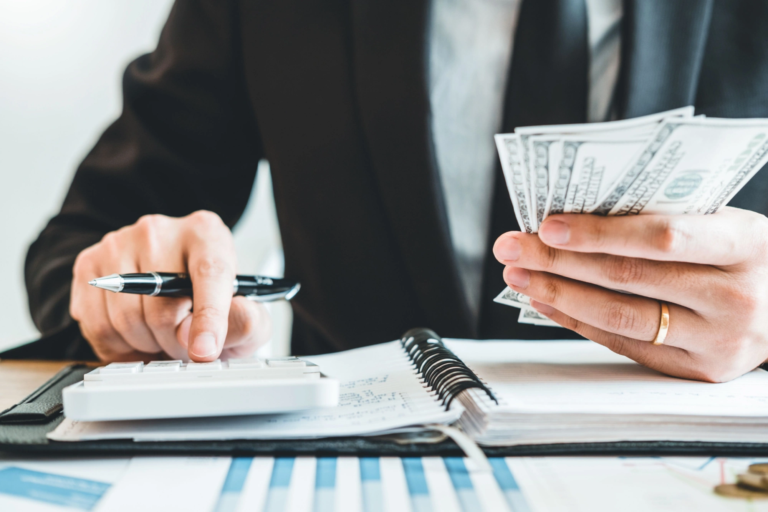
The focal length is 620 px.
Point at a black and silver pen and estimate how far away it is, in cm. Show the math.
Pixel: (185, 286)
Edges: (88, 281), (297, 289)
Apparent span = √((297 - 88)² + (289 - 281)²) = 209 px
Actual span ≈ 13.9 cm
Distance from the camera = focal length × actual span / apparent span = 620 × 13.9 / 209 = 41.2 cm
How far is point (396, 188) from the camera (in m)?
0.582
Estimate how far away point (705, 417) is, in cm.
28.9
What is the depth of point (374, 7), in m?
0.572
